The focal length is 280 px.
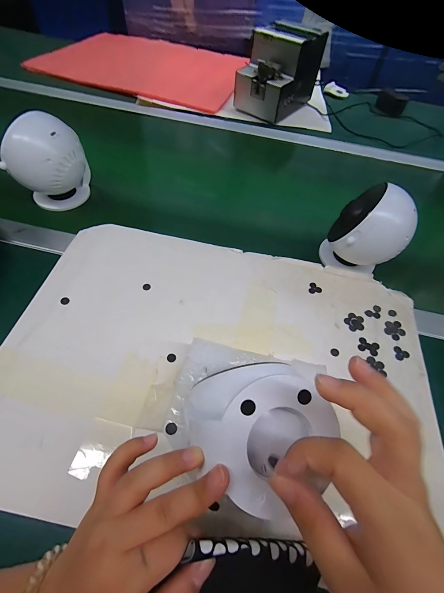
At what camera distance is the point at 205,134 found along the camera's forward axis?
1.195 m

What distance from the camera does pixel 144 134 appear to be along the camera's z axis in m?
1.149

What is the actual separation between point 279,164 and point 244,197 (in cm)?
21.9

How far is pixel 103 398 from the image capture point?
0.296 meters

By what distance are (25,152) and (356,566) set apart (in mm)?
519

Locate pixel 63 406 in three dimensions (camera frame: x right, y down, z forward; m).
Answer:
(-0.166, 0.114, 0.291)

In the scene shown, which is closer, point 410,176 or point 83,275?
point 83,275

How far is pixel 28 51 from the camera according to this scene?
31.91 inches

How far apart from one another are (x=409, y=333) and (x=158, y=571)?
0.369 m

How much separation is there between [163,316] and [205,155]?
1.118 m

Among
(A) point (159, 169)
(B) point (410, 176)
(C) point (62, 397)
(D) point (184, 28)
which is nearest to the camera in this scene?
(C) point (62, 397)

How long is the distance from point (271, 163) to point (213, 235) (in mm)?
469

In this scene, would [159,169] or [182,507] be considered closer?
[182,507]

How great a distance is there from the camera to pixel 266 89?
636mm

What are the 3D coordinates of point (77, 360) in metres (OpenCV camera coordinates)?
(-0.165, 0.073, 0.317)

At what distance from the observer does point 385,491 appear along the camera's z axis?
12.6 cm

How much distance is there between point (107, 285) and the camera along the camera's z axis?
0.375m

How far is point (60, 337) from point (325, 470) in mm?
309

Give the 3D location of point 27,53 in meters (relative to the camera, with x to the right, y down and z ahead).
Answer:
(-0.565, -0.705, 0.808)

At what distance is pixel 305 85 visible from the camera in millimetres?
690

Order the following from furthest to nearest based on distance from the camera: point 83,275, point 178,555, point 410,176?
point 410,176 → point 83,275 → point 178,555

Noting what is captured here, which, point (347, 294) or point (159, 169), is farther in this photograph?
point (159, 169)

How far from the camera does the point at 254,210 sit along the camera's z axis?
4.576 ft
